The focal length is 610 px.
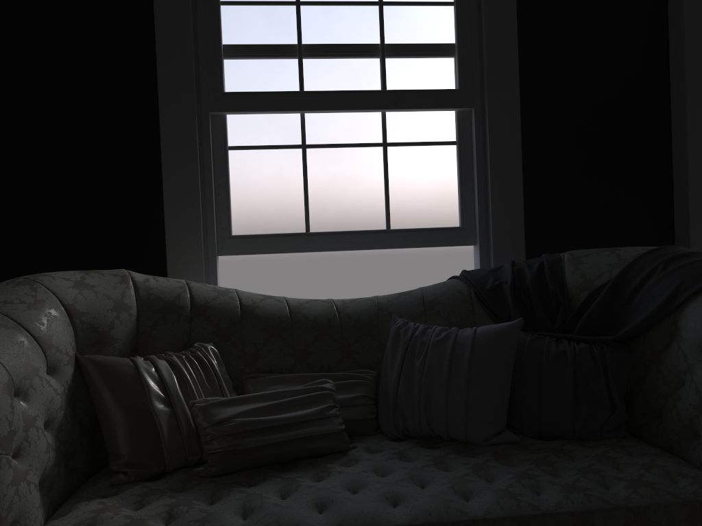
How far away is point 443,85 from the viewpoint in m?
3.19

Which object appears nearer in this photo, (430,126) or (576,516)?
(576,516)

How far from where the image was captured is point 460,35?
317 centimetres

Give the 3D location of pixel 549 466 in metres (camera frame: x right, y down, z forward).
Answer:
(0.63, 0.61, 1.94)

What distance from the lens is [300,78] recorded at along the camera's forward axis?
3102mm

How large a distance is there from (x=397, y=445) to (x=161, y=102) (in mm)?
1995

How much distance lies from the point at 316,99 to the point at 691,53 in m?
2.04

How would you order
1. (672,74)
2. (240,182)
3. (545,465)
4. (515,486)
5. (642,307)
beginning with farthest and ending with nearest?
(672,74)
(240,182)
(642,307)
(545,465)
(515,486)

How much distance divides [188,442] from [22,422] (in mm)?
523

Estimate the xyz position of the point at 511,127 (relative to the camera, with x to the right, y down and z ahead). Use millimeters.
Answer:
(837, -772, 3179)

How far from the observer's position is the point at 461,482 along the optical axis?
1817mm

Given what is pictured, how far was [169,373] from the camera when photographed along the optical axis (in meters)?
2.16

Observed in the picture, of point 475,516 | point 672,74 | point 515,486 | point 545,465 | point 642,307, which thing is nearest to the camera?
point 475,516

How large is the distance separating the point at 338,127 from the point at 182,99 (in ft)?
2.61

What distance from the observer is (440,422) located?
219 centimetres

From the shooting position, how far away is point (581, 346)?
7.50 ft

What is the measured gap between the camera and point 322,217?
10.5ft

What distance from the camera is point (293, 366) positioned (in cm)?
249

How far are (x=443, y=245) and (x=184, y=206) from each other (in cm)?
135

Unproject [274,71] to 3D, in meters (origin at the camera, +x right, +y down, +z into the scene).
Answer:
(-0.39, -1.04, 3.10)

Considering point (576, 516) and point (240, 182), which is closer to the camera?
point (576, 516)

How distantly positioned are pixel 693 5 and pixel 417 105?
5.29 feet

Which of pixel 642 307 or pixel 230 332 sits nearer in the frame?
pixel 642 307
